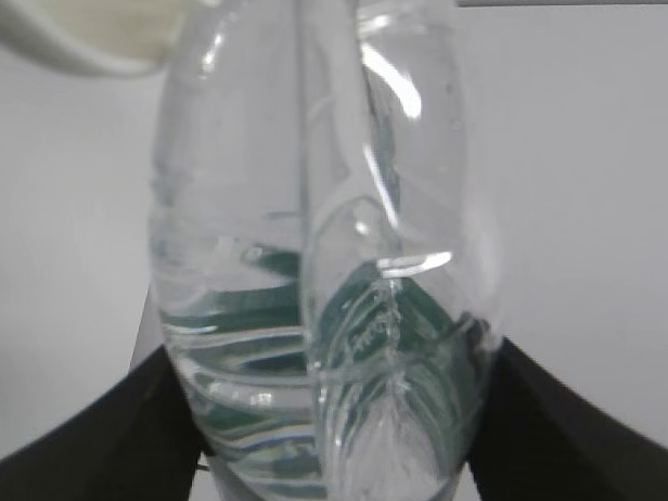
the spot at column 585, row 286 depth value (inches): 14.9
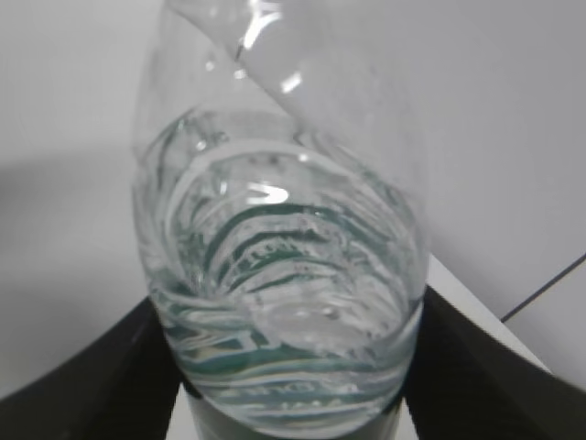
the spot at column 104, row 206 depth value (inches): 13.3
